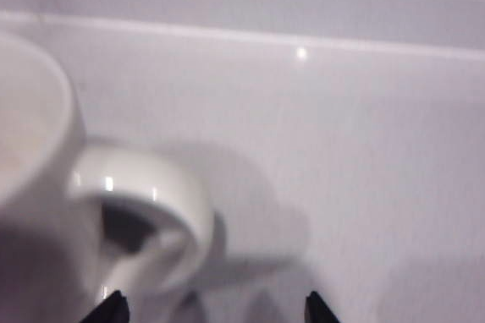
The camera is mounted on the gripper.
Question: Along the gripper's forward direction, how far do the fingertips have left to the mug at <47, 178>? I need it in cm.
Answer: 1.3 cm.

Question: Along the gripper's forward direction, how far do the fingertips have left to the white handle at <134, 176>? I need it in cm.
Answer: 2.6 cm.

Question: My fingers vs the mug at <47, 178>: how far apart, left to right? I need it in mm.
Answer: Left by 41 mm.

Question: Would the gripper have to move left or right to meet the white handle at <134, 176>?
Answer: Left.

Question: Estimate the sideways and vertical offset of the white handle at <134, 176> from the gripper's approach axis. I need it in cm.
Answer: Left by 2.5 cm, up by 2.1 cm.

